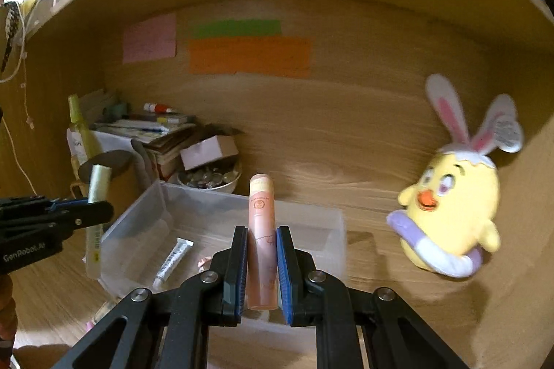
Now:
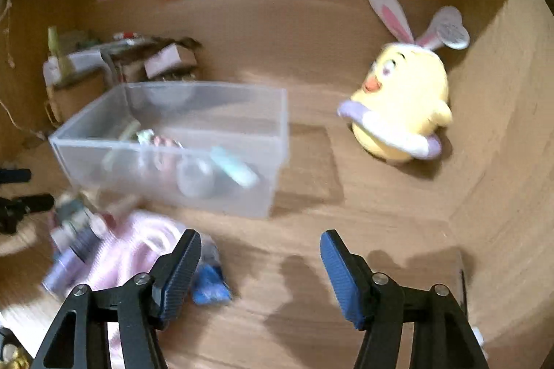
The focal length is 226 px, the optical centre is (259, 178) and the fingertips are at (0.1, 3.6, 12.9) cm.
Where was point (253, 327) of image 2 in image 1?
out of view
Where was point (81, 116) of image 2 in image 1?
[119, 221]
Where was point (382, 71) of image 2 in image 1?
[439, 186]
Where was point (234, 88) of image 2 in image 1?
[287, 205]
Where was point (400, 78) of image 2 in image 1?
[456, 198]
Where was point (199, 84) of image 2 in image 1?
[248, 197]
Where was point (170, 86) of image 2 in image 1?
[215, 195]
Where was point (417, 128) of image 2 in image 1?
[466, 249]
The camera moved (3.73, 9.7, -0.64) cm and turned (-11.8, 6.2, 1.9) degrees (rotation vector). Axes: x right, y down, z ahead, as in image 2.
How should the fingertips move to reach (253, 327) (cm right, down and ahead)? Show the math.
In image 1: out of view, so can't triangulate
Depth by eye ≈ 13.8 cm
Right of the camera ≈ -0.5 cm
Down from the camera ≈ 10.8 cm
Offset = (right, down, depth) − fingertips = (-0.5, 10.8, 13.8) − (0.1, 3.6, 12.9) = (-0.6, 7.2, 0.9) cm
Is that point where the fingertips would close? no
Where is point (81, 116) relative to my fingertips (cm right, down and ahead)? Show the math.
In image 1: (119, 221)
Lens distortion: too large to triangulate
Depth by eye ≈ 20.9 cm
Right of the camera ≈ -22.4 cm
Down from the camera ≈ -7.8 cm
Offset = (right, down, depth) − fingertips = (-22.4, -7.8, 20.9) − (0.1, 3.6, 12.9) = (-22.5, -11.4, 8.0) cm
Is that point where the fingertips would close? no
